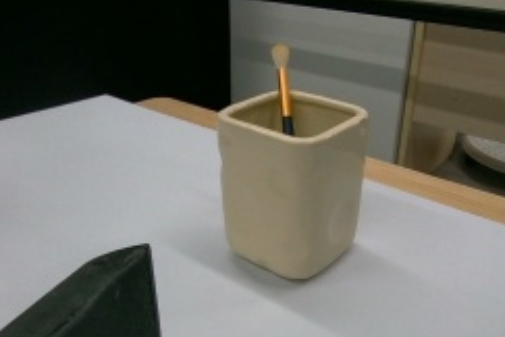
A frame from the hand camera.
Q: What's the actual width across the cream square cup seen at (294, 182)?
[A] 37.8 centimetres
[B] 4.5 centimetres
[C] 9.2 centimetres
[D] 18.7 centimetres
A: C
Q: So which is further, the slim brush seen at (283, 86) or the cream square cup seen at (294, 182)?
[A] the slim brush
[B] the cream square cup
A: A
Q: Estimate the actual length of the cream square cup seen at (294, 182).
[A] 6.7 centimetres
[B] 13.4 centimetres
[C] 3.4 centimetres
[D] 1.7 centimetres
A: B
